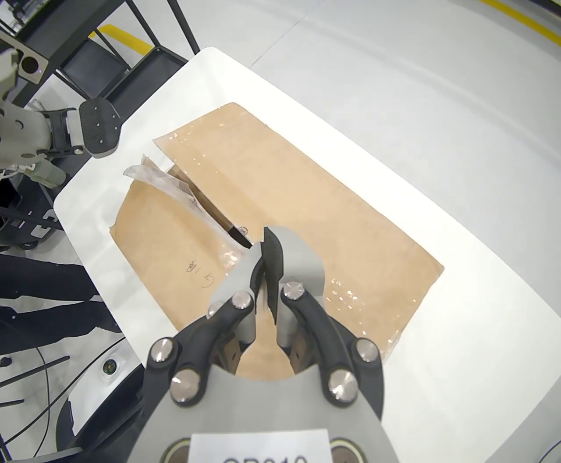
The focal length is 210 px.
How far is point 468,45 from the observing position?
41.11 inches

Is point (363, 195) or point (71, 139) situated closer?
point (71, 139)

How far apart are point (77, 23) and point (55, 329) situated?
35.05 inches

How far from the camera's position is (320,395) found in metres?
0.056

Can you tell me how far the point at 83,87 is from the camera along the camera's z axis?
1.150 m

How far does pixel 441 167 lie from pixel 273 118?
888 millimetres

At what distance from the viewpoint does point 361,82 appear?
3.501 feet

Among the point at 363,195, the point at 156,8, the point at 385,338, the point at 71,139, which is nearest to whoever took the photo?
the point at 385,338

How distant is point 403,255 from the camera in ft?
0.656

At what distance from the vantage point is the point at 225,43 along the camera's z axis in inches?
48.60

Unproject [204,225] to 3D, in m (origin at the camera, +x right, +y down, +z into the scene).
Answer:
(-0.077, -0.004, 0.235)

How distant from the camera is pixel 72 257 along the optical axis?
3.436 feet

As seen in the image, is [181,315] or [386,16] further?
[386,16]

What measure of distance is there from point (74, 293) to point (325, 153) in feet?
3.211

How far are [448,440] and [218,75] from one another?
0.839 metres

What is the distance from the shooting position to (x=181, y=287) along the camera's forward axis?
22.9cm

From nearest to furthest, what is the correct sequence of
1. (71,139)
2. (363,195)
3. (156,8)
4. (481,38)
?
(71,139) → (363,195) → (481,38) → (156,8)

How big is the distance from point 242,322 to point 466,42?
72.46 inches

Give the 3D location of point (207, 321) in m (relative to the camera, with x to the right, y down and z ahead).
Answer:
(-0.024, 0.033, 0.075)

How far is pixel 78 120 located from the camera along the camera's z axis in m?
0.214

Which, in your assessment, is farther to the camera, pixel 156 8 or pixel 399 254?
pixel 156 8

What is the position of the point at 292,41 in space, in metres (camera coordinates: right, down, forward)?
(0.111, -1.104, 1.185)

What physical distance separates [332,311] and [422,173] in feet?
3.340
